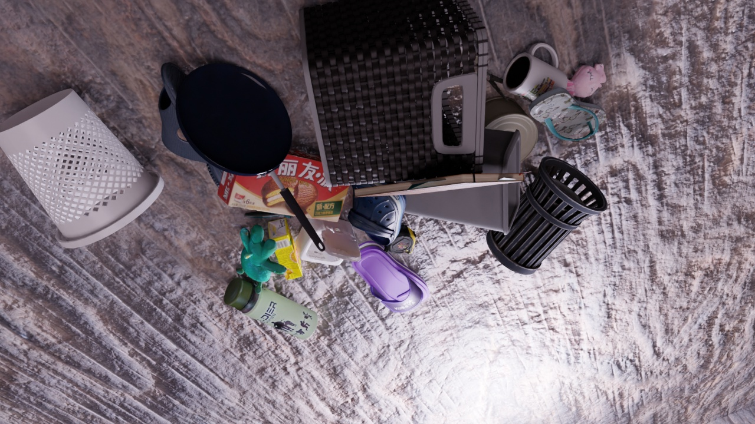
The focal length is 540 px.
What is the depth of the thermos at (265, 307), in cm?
127.0
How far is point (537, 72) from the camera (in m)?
0.96
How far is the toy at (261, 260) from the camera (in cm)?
113.7
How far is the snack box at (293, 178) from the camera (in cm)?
99.8
